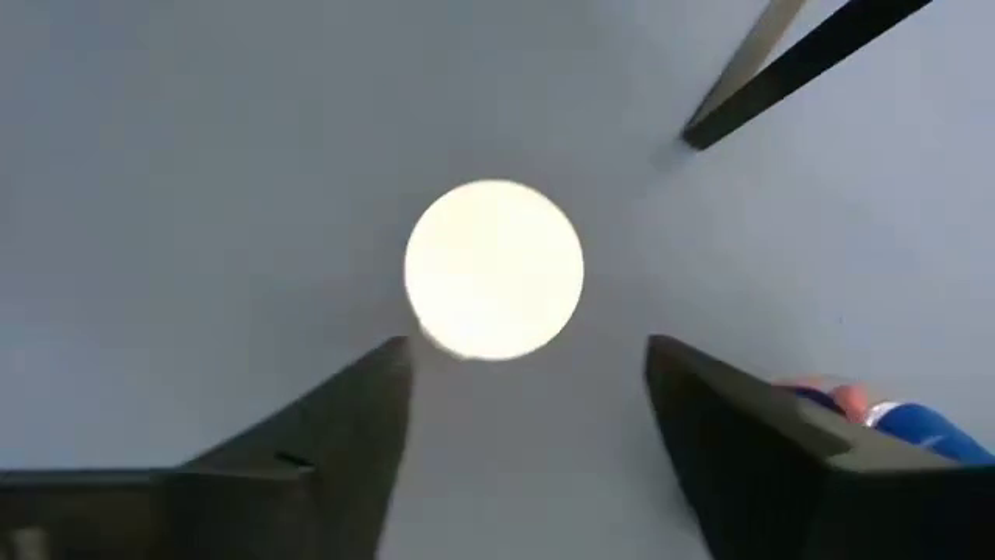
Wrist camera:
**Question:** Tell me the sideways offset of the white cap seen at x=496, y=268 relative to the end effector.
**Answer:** left by 0.010 m

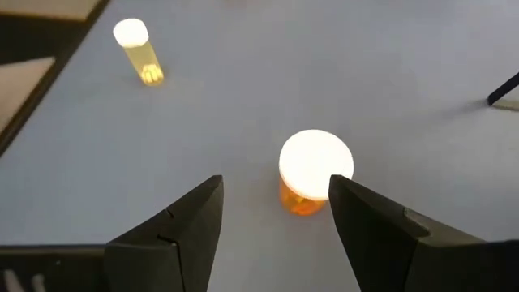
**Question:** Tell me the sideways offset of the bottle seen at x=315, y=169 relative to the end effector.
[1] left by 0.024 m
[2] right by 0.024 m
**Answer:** [2] right by 0.024 m

